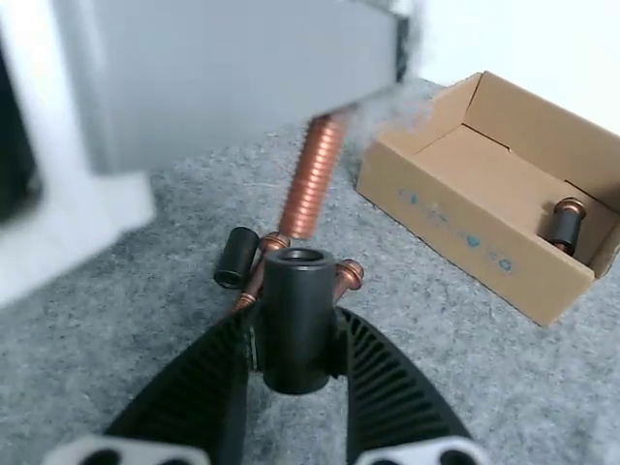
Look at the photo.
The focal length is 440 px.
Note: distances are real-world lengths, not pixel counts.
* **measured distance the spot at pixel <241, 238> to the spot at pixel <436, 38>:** 301 mm
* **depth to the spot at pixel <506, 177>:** 350 mm
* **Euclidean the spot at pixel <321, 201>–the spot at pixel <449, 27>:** 383 mm
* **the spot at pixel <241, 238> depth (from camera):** 256 mm
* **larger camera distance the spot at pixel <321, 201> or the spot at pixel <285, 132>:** The spot at pixel <285, 132>
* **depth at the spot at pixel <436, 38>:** 426 mm
